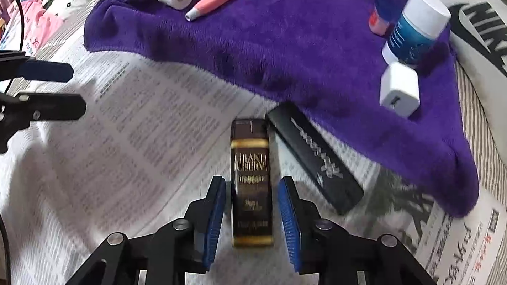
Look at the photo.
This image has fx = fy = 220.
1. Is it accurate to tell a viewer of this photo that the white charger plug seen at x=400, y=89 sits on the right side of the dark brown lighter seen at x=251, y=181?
yes
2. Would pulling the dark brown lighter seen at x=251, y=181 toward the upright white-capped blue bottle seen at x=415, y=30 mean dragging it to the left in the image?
no
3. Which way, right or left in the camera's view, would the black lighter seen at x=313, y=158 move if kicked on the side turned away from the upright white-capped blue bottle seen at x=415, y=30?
right
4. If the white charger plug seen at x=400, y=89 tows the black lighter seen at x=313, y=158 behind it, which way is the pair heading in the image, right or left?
right
